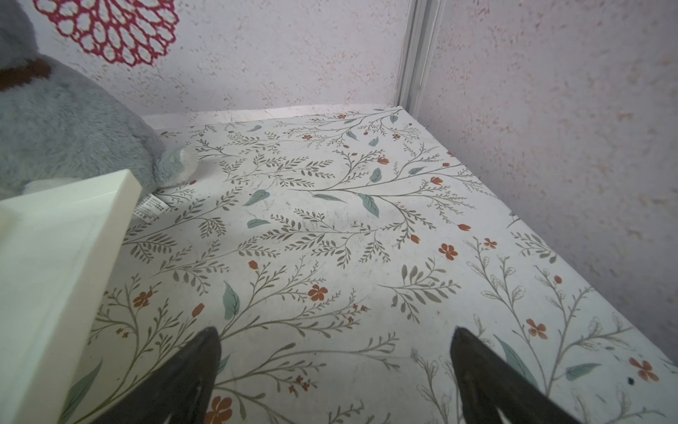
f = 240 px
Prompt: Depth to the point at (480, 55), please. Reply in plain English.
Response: From where the picture was taken, the point at (480, 55) is about 32.7 cm away.

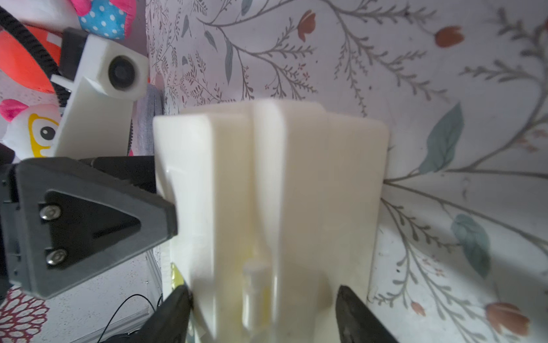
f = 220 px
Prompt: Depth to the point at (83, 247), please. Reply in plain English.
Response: From where the picture was taken, the point at (83, 247) is about 11.2 cm away.

